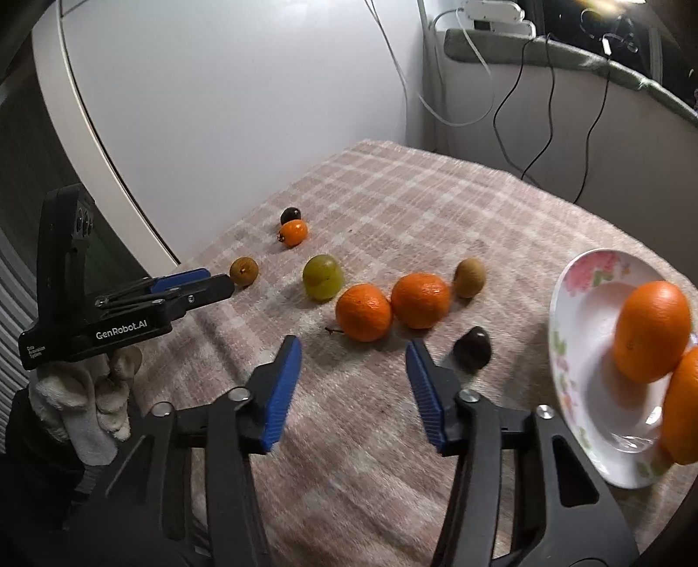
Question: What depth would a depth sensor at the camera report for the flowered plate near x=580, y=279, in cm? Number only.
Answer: 14

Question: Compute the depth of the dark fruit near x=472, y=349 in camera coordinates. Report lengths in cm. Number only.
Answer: 14

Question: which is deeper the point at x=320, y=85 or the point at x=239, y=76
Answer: point at x=320, y=85

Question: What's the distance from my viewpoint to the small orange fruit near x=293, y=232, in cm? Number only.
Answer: 25

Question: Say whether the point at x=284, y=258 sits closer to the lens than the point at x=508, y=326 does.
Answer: no

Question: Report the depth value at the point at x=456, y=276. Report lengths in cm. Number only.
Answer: 18

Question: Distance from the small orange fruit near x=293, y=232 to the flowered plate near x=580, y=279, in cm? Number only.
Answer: 25

